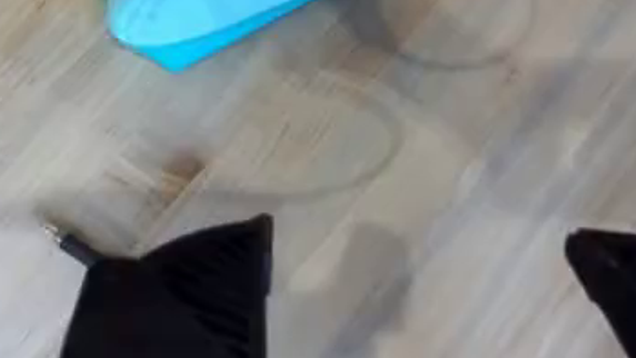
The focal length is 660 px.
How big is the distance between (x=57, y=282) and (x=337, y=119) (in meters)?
0.21

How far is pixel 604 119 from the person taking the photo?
50.3 centimetres

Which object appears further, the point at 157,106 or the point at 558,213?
the point at 558,213

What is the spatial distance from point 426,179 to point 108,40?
0.23 meters

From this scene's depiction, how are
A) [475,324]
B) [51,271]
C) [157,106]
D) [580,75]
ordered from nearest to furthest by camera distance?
[51,271] → [157,106] → [475,324] → [580,75]

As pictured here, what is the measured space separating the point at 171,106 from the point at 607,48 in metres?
0.33

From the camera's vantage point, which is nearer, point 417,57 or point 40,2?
point 40,2

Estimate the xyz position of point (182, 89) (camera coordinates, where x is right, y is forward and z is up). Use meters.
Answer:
(-0.088, 0.427, 0.058)

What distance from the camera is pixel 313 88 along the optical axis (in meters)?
0.45

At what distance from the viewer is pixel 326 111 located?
0.45m

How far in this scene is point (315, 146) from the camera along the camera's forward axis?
0.45 m

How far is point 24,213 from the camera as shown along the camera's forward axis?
39.5cm

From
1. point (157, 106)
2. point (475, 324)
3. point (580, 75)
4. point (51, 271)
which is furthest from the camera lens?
point (580, 75)

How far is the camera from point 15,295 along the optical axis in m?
0.39

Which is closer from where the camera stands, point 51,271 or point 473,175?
point 51,271

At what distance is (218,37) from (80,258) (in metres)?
0.16

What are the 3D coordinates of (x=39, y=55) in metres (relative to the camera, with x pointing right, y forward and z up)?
(-0.176, 0.407, 0.078)

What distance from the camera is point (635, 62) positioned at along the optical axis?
0.52 m

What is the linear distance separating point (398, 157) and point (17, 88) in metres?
0.25

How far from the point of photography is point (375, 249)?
0.45 meters

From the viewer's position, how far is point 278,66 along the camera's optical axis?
0.45 metres

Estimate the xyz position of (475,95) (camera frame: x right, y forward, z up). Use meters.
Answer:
(0.111, 0.479, 0.059)

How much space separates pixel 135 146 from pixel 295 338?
161 mm
